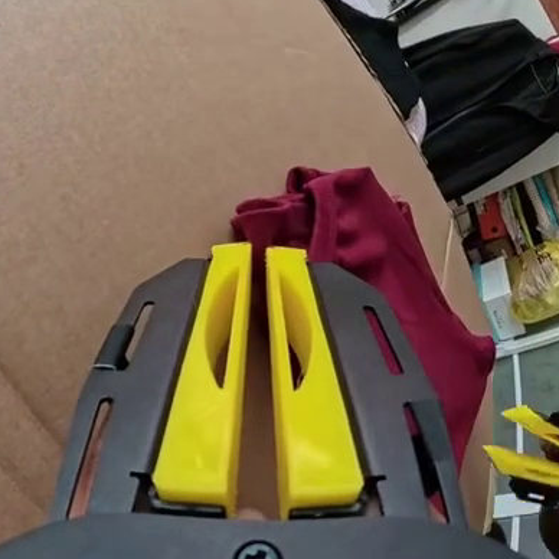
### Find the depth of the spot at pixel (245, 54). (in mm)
405 mm.

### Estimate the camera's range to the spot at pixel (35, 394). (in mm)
171 mm.

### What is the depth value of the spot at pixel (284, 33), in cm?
51.4 cm.

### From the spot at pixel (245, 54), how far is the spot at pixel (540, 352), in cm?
291.9 cm.

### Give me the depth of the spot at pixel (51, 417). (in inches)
6.8 in.

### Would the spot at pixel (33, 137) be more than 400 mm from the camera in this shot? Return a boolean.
False

